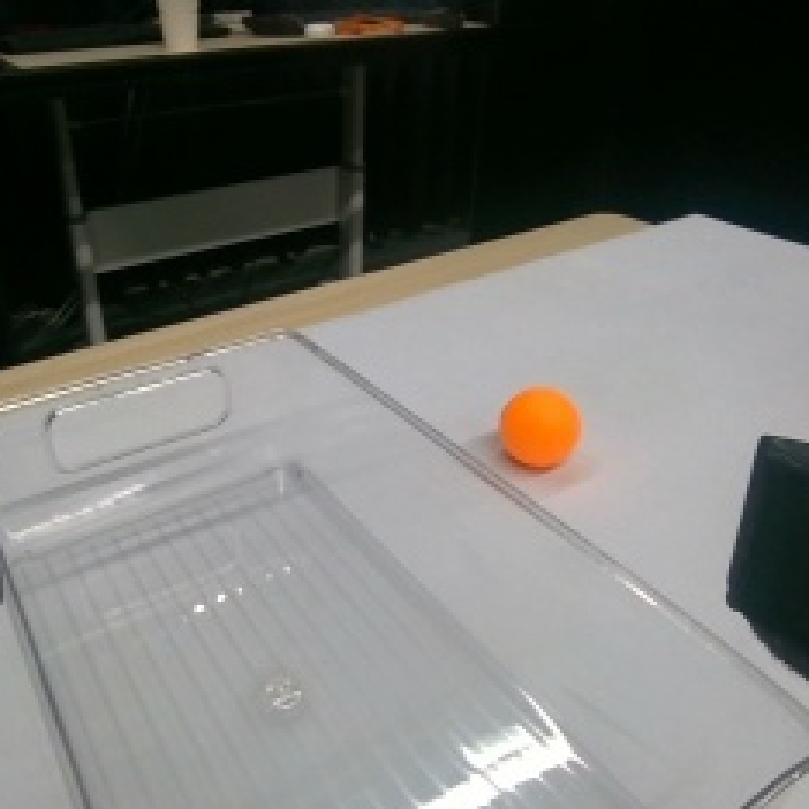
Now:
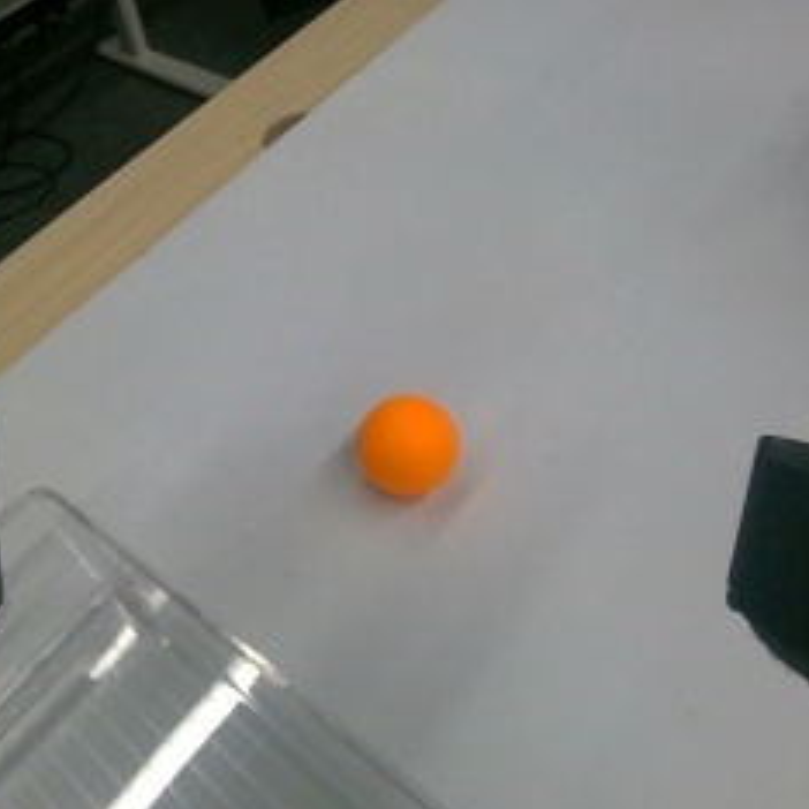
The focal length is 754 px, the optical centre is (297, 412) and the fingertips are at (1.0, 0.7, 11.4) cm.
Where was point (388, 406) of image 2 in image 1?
[528, 393]
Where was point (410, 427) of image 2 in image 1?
[542, 407]
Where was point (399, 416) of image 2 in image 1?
[535, 399]
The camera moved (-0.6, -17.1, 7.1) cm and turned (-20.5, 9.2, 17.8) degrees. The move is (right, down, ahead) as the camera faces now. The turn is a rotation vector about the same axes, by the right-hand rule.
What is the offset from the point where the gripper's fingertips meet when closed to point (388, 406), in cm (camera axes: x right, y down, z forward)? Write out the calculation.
Same point in image 1: (528, 393)
Lens distortion: small
With the camera's turn undone = (528, 393) rotated by (20.5, -9.2, -17.8) degrees = (355, 61)
Shift in y = 61 - 406 = -345 px
Pixels from centre = 61 - 412 = -351 px
Depth = (focal length * move down - pixels from centre * move ahead) / shift = (754 * (-17.1) - (-351) * 7.1) / (-345) = (-12893.4 - (-2492.1)) / (-345) = -10401.3 / (-345) = 30.1 cm
Right of the camera = (x - centre x) * depth / focal length = (388 - 297) * 30.1 / 754 = 3.6 cm
Down from the camera = (y - centre y) * depth / focal length = (406 - 412) * 30.1 / 754 = -0.2 cm
From the fingertips = (right, down, depth) - fingertips = (3.6, -0.2, 30.1) - (1.0, 0.7, 11.4) = (2.6, -0.9, 18.7) cm
Between the fingers? no
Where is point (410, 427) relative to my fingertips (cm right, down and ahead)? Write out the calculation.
Same point in image 1: (542, 407)
Lens distortion: small
With the camera's turn undone = (542, 407) rotated by (20.5, -9.2, -17.8) degrees = (372, 72)
Shift in y = 72 - 427 = -355 px
Pixels from centre = 72 - 412 = -340 px
Depth = (focal length * move down - pixels from centre * move ahead) / shift = (754 * (-17.1) - (-340) * 7.1) / (-355) = (-12893.4 - (-2414)) / (-355) = -10479.4 / (-355) = 29.5 cm
Right of the camera = (x - centre x) * depth / focal length = (410 - 297) * 29.5 / 754 = 4.4 cm
Down from the camera = (y - centre y) * depth / focal length = (427 - 412) * 29.5 / 754 = 0.6 cm
From the fingertips = (right, down, depth) - fingertips = (4.4, 0.6, 29.5) - (1.0, 0.7, 11.4) = (3.4, -0.1, 18.1) cm
Between the fingers? no
